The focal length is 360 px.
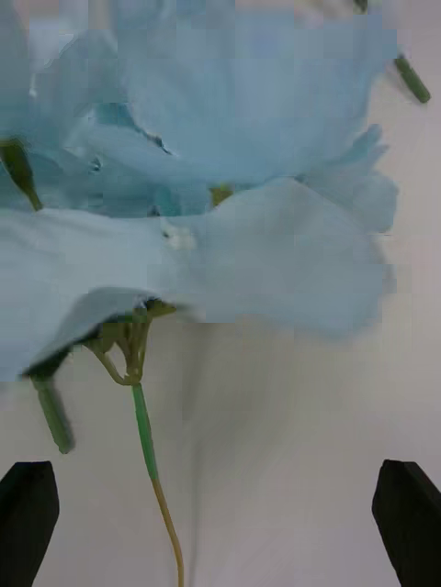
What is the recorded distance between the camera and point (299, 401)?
19.9 cm

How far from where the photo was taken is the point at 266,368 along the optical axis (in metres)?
0.195

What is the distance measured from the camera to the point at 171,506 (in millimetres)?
184

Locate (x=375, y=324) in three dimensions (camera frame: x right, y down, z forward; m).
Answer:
(0.090, 0.018, 0.206)

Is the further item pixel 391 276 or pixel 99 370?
pixel 391 276

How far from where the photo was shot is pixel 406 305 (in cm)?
21.3

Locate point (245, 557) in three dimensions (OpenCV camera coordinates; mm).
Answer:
(15, 144, 194)

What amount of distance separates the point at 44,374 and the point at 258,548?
0.148m

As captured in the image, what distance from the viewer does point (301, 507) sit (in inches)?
7.90

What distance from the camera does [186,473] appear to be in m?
0.186

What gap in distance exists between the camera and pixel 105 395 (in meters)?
0.176

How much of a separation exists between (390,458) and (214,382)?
0.390ft

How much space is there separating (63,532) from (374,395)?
17.9 centimetres

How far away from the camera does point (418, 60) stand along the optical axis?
0.699 feet

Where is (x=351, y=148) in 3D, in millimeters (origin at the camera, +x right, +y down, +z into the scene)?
(75, -82, 202)

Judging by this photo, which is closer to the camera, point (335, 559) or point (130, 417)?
point (130, 417)

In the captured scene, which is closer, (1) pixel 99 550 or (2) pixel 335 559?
(1) pixel 99 550

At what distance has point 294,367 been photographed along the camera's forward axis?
198mm

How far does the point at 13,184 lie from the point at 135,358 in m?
0.095

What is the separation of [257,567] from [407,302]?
0.173m

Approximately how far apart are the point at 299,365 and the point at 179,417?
0.071 metres
